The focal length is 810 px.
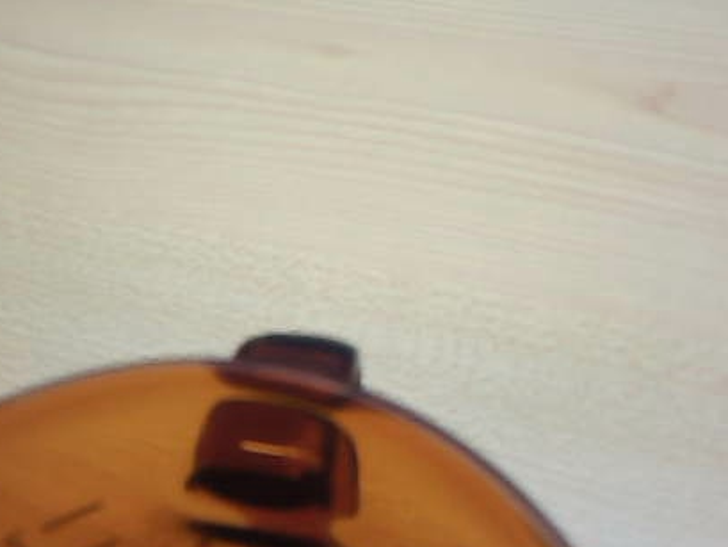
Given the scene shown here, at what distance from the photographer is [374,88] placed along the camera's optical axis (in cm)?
23.0

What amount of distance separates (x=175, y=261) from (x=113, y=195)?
29mm

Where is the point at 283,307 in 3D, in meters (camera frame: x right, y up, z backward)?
(-0.017, -0.007, -0.168)

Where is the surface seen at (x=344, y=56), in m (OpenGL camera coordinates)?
(-0.006, 0.065, -0.242)

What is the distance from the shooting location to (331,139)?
212 mm

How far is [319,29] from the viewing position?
0.833 feet

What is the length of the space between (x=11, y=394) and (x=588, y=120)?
0.158 metres

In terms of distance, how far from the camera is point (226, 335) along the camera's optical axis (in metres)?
0.162

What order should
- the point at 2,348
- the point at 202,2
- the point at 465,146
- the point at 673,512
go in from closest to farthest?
the point at 673,512, the point at 2,348, the point at 465,146, the point at 202,2

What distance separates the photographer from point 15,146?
206 millimetres

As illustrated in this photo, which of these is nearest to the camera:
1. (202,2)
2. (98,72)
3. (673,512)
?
(673,512)

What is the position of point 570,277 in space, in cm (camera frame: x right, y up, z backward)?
(4.4, -0.1, -17.7)

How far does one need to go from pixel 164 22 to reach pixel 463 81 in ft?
0.321

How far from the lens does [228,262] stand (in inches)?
6.97

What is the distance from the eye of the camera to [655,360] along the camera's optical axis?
0.161 meters

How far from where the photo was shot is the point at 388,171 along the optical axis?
0.202 m

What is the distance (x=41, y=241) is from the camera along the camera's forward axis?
0.181 meters

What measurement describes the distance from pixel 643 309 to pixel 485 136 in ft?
0.219

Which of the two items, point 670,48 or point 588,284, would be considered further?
point 670,48

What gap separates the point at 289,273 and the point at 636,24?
0.153m

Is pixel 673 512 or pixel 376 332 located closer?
pixel 673 512

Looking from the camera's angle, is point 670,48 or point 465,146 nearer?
point 465,146
